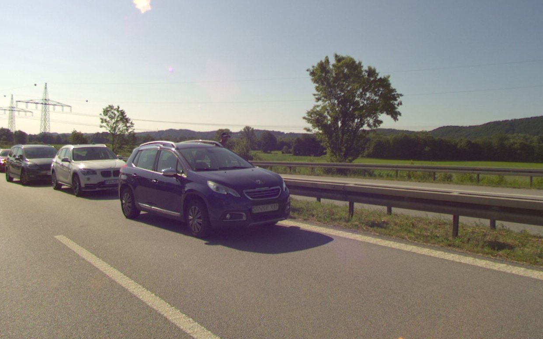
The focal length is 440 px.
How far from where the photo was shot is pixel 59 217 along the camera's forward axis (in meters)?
9.01

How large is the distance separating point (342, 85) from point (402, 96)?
3.98 metres

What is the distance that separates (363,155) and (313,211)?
897 inches

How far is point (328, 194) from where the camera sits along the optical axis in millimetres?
8319

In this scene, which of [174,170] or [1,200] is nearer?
[174,170]

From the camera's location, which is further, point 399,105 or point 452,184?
point 399,105

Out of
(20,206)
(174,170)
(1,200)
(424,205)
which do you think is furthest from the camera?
(1,200)

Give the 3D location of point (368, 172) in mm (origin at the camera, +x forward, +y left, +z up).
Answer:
(28306, -6085, -119)

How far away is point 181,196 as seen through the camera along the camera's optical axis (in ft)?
23.3

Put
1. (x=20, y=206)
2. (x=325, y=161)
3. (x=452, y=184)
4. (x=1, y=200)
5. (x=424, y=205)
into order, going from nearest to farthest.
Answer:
(x=424, y=205) → (x=20, y=206) → (x=1, y=200) → (x=452, y=184) → (x=325, y=161)

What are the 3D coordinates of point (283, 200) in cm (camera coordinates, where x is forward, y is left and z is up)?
(712, -19, -48)

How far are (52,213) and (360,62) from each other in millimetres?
25787

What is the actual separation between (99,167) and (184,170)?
6577 millimetres

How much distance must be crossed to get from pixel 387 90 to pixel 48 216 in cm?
2686

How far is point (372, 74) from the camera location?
30766mm

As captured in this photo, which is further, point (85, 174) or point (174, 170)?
point (85, 174)

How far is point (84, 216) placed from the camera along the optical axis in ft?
29.7

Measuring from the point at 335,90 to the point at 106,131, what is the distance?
47.3 m

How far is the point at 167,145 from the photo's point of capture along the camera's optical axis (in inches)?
316

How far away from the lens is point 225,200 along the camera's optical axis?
6.51 m

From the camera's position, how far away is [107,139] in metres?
70.2

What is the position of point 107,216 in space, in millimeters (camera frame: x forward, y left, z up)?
(9259, 3580, -990)

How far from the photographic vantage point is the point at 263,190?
6803 millimetres
